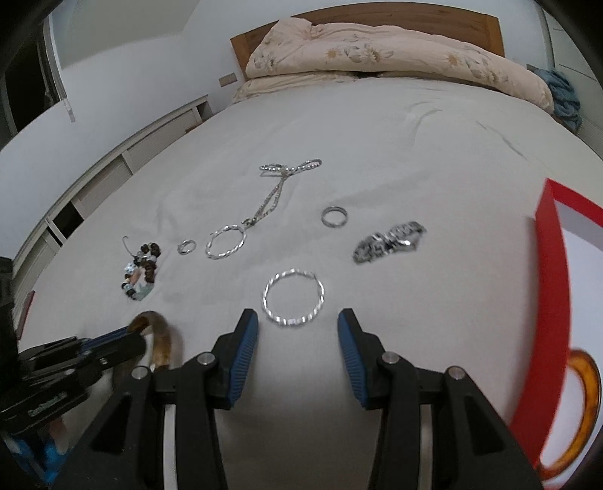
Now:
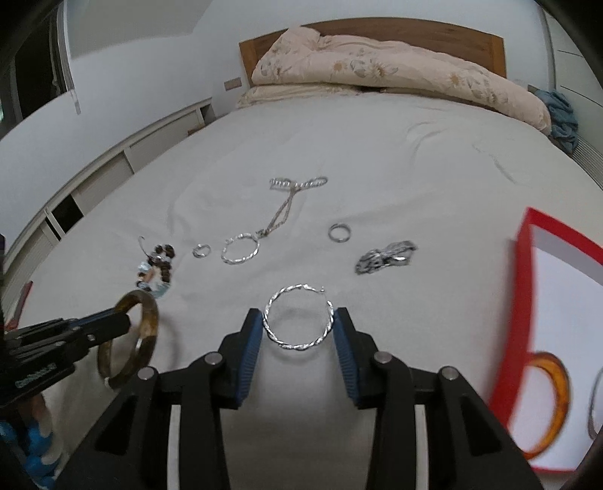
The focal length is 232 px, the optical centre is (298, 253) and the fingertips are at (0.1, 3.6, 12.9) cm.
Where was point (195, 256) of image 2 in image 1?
[180, 252]
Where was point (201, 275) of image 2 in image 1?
[186, 273]
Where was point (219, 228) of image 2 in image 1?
[205, 221]
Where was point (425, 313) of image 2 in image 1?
[439, 307]
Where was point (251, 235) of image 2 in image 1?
[238, 225]
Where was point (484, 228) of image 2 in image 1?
[498, 205]
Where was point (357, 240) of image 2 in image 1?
[355, 224]
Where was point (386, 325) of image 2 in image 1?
[394, 318]
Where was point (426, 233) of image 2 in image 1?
[433, 213]
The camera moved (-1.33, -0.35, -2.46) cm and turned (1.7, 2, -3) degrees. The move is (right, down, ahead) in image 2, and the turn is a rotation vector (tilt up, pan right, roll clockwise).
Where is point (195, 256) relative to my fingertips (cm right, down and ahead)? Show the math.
In image 1: (180, 252)
Lens distortion: too large to triangulate
Depth by eye ≈ 22.0 cm
Right of the camera ≈ -10.5 cm
Down from the camera ≈ 0.3 cm
From the fingertips = (right, down, depth) - fingertips = (-10.5, 0.3, 22.0) - (0.1, 3.6, 12.9) = (-10.6, -3.3, 9.1) cm
Between the fingers? no
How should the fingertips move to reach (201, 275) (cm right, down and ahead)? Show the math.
In image 1: (186, 273)
Lens distortion: too large to triangulate
Depth by eye ≈ 19.8 cm
Right of the camera ≈ -8.9 cm
Down from the camera ≈ 2.1 cm
From the fingertips = (right, down, depth) - fingertips = (-8.9, 2.1, 19.8) - (0.1, 3.6, 12.9) = (-9.0, -1.5, 6.9) cm
Between the fingers? no
